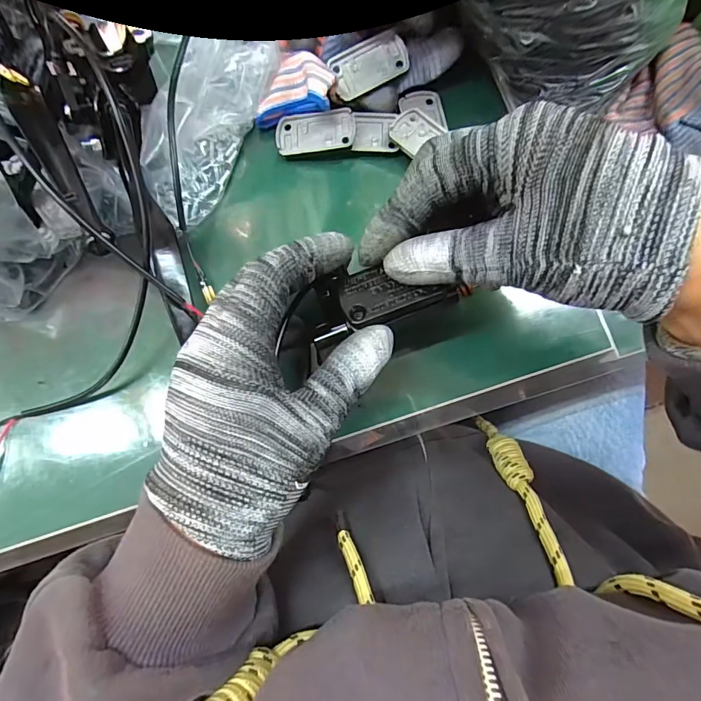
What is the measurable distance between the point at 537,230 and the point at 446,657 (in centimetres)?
14.8

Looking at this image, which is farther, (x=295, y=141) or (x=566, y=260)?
(x=295, y=141)

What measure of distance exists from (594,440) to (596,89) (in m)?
0.300

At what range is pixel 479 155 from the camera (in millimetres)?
164

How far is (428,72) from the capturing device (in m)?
0.277

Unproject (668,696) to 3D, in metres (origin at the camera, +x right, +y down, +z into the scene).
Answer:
(0.092, 0.100, 0.124)

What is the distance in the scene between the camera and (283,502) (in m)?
0.179

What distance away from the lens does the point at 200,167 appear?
0.869ft

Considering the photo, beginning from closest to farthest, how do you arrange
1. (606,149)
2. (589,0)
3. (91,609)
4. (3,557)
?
(606,149)
(91,609)
(589,0)
(3,557)

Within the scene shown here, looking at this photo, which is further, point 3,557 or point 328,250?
point 3,557

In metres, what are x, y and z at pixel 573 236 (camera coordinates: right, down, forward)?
(0.077, -0.040, 0.148)

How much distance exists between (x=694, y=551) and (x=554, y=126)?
11.13 inches

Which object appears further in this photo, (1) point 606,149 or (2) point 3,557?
(2) point 3,557

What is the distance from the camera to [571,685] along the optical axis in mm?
131

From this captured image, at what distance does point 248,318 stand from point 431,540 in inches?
6.64

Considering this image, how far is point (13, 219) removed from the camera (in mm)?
204

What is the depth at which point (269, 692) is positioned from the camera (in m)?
0.154

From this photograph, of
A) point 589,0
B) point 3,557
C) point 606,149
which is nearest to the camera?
point 606,149

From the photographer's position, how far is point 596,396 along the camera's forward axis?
0.427 metres

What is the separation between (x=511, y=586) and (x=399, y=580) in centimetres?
5.9

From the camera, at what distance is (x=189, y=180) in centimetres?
26.3

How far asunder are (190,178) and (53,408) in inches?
6.29

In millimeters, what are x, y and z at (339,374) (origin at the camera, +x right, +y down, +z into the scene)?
(-5, 11, 188)
